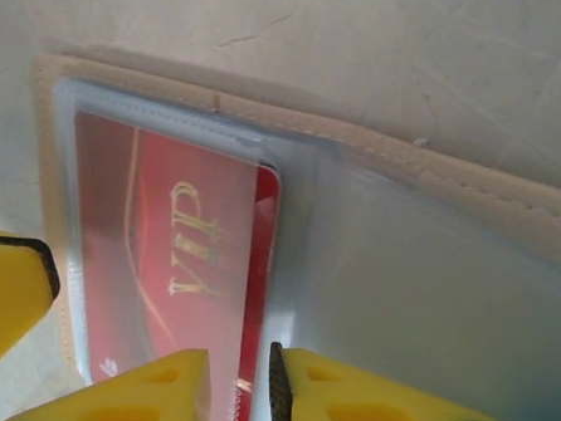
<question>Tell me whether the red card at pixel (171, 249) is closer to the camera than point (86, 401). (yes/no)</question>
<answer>No</answer>
